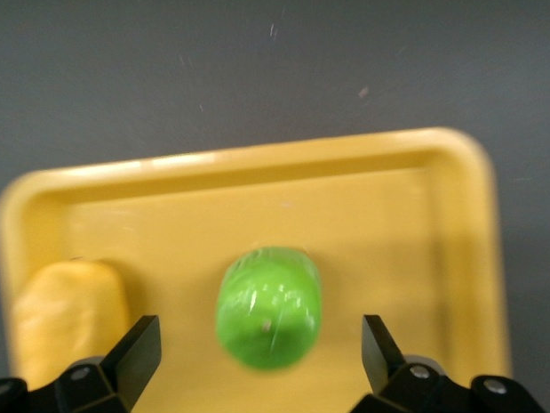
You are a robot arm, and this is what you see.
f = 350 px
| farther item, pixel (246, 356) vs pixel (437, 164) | Pixel (437, 164). |
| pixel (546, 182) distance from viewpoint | 25.2 cm. |
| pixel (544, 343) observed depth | 25.5 cm. |
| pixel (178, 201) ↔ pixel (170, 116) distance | 6.3 cm. |
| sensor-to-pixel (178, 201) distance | 25.2 cm. |
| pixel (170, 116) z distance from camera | 25.2 cm. |
